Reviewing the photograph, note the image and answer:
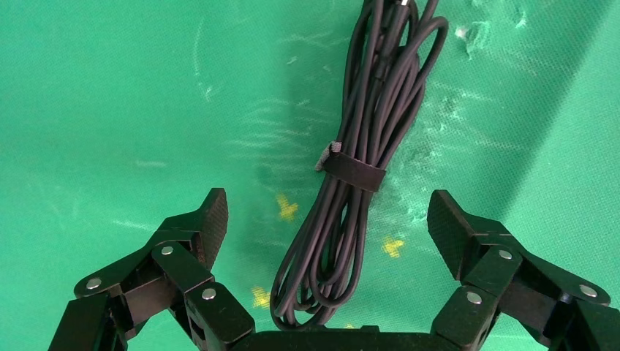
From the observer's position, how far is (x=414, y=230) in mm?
179

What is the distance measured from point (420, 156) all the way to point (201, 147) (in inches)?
4.81

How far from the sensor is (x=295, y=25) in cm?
16.5

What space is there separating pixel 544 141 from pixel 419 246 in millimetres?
84

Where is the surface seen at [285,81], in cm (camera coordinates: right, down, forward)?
(-1.4, -5.2, 17.1)

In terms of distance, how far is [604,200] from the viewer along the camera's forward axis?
16.4cm

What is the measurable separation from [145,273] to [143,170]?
104 millimetres

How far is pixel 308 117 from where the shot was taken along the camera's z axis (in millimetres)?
173

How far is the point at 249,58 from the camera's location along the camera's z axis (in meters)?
0.17

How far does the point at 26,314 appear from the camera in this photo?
219 mm

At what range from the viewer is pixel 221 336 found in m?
0.07

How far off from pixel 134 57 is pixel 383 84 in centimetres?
13.8

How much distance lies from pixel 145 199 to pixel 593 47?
251 millimetres

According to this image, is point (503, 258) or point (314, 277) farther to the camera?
point (314, 277)

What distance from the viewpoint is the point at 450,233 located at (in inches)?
5.28

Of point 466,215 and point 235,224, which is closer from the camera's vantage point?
point 466,215

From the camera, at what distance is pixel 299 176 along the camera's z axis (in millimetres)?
180

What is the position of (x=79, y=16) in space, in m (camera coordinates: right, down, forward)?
(-0.128, -0.090, 0.175)

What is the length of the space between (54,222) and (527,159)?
0.28 meters

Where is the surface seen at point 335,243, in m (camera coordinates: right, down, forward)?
(0.013, 0.034, 0.166)

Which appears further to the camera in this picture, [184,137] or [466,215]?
[184,137]
